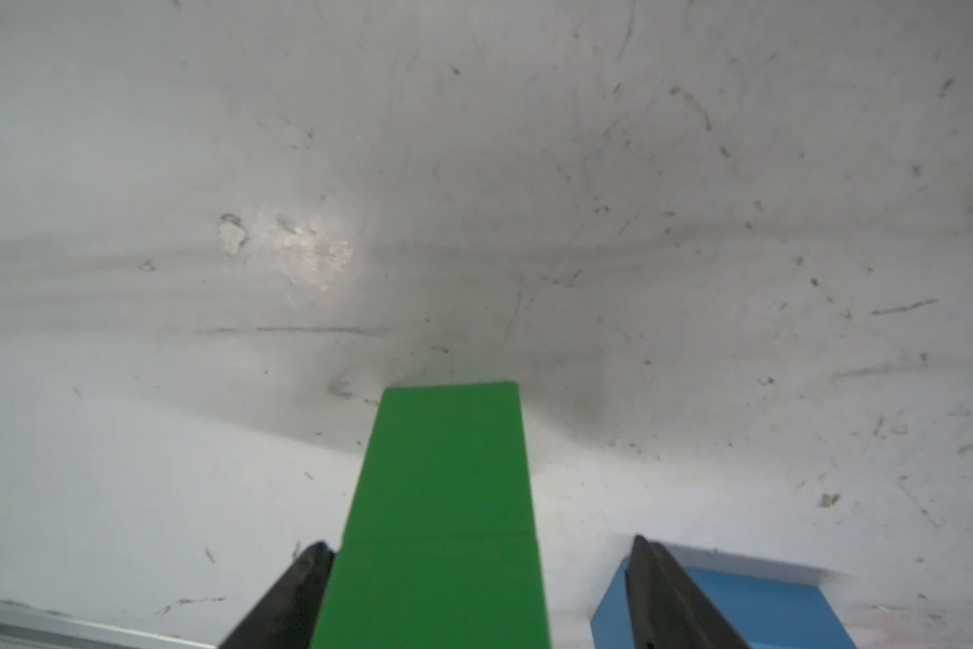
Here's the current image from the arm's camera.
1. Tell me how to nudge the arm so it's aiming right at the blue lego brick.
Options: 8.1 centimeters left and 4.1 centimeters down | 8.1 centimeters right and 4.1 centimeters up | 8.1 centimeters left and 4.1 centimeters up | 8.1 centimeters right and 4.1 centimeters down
8.1 centimeters right and 4.1 centimeters down
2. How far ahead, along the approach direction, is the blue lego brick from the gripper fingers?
1.6 centimeters.
